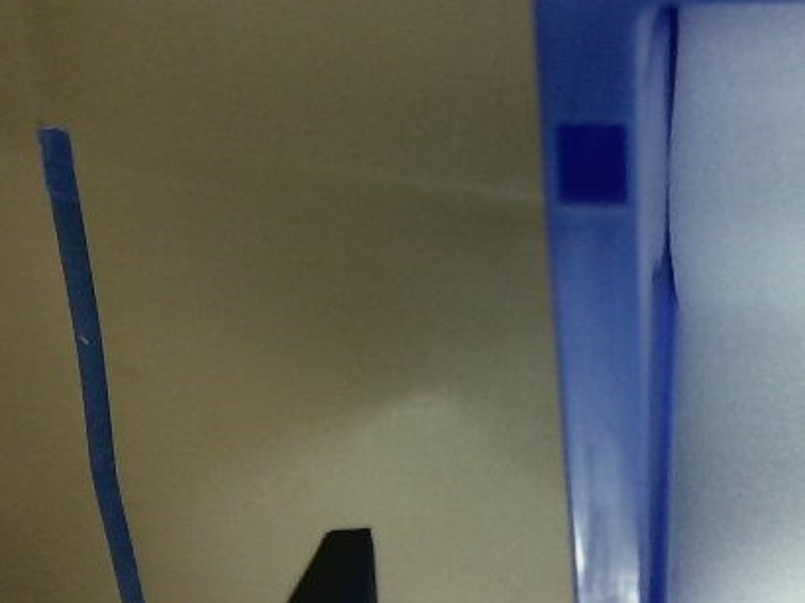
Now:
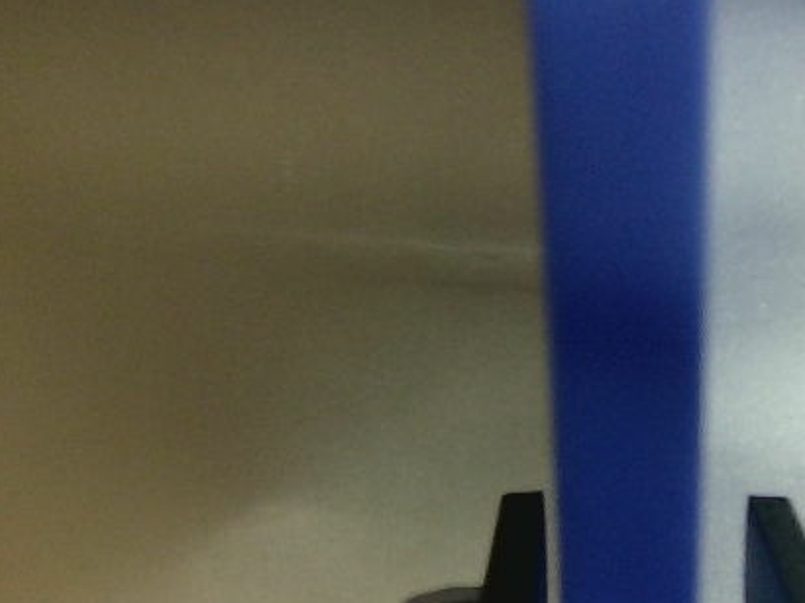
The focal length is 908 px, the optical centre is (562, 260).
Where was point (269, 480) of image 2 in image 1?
[424, 378]
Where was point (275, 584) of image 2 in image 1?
[421, 455]
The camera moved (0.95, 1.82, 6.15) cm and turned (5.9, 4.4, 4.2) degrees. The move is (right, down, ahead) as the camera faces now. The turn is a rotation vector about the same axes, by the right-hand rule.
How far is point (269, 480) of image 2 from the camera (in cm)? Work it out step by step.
Match in image 1: (424, 378)
Lens distortion: small
With the camera's turn undone = (424, 378) rotated by (-5.9, -4.4, -4.2) degrees = (361, 490)
Shift in x = 361 - 269 = 92 px
Pixels from centre = 361 - 562 = -201 px
Depth = (focal length * move right - pixels from centre * move ahead) / shift = (908 * 0.95 - (-201) * 6.15) / 92 = (862.6 - (-1236.15)) / 92 = 2098.75 / 92 = 22.8 cm
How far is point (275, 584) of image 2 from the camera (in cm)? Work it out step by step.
Match in image 1: (421, 455)
Lens distortion: small
With the camera's turn undone = (421, 455) rotated by (-5.9, -4.4, -4.2) degrees = (362, 572)
Shift in x = 362 - 275 = 87 px
Pixels from centre = 362 - 562 = -200 px
Depth = (focal length * move right - pixels from centre * move ahead) / shift = (908 * 0.95 - (-200) * 6.15) / 87 = (862.6 - (-1230)) / 87 = 2092.6 / 87 = 24.1 cm
